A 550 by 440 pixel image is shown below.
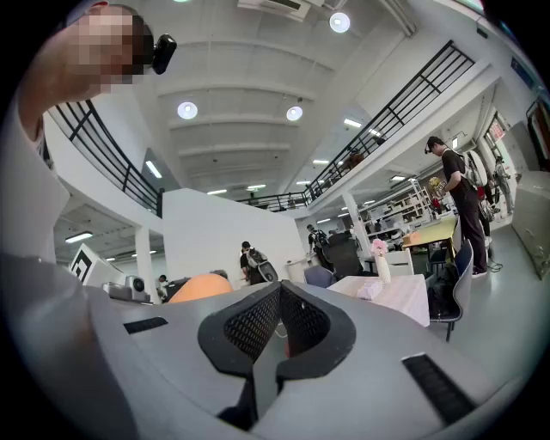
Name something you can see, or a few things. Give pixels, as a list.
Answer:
- orange dome (199, 288)

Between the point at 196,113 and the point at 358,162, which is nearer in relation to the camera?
the point at 196,113

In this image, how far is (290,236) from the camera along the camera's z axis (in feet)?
12.475

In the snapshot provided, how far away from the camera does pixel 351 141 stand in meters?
3.408

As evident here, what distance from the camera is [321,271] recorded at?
1628 mm

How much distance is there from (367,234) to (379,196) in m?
3.095

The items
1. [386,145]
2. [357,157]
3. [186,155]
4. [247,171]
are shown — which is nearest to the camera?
[386,145]

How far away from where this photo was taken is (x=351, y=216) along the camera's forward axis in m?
3.997

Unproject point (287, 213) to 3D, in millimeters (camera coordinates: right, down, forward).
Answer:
(390, -203, 5475)

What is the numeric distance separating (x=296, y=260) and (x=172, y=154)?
19.282ft

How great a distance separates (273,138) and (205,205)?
13.109 ft

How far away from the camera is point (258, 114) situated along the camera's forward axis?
13.259 ft

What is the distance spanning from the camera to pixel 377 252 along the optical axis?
0.688m

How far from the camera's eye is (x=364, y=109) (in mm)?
2709

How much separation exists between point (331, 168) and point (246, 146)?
359.7 cm

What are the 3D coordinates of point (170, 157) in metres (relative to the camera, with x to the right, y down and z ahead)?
(-4.042, -2.280, 3.787)

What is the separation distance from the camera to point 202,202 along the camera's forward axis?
10.956ft

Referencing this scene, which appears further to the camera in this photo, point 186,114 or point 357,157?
point 357,157
